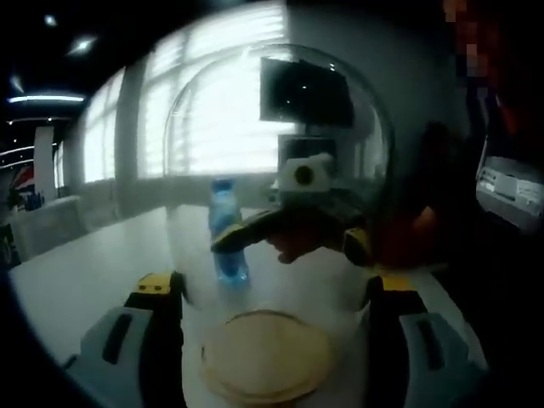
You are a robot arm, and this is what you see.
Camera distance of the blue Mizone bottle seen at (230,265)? I'd say 331 mm.
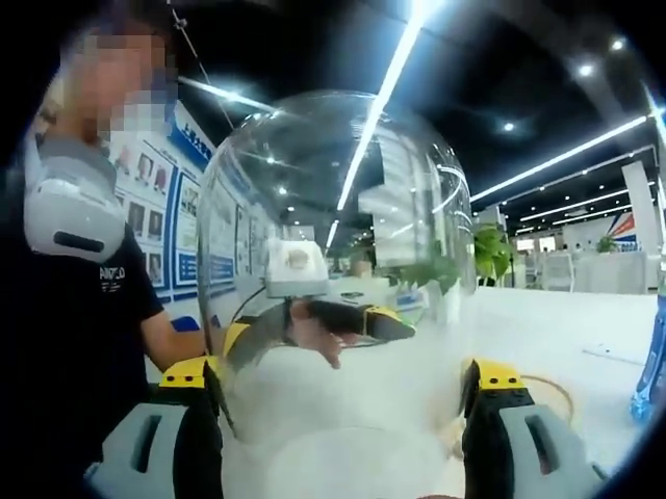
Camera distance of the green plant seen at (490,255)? I'd say 481 mm.
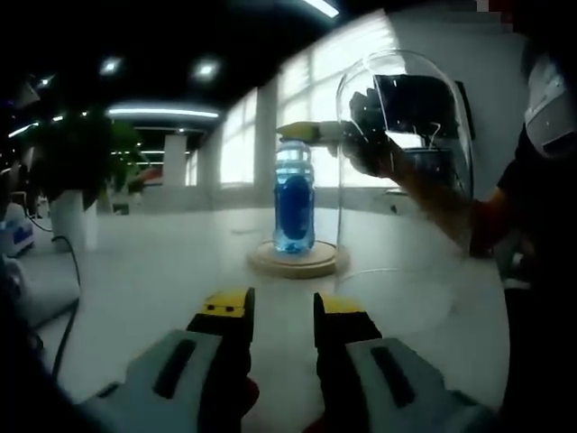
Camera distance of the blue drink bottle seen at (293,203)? I'd say 302 mm.
